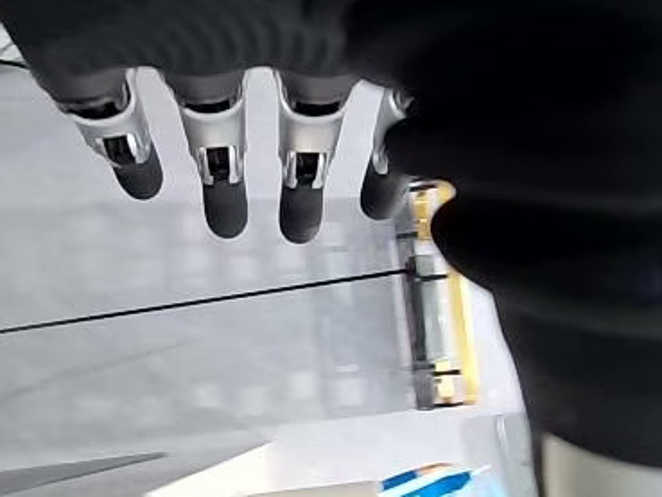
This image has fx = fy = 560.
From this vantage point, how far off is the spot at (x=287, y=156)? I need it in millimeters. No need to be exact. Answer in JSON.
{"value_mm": 140}
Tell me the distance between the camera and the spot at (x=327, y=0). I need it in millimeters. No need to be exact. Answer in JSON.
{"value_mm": 64}
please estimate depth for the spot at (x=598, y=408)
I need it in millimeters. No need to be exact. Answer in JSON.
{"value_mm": 73}
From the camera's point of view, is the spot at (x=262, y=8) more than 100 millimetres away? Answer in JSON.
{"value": false}
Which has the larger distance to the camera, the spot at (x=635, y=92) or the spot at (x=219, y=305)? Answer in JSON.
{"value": "spot at (x=219, y=305)"}
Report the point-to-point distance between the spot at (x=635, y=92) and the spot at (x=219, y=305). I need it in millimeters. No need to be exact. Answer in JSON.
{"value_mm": 714}
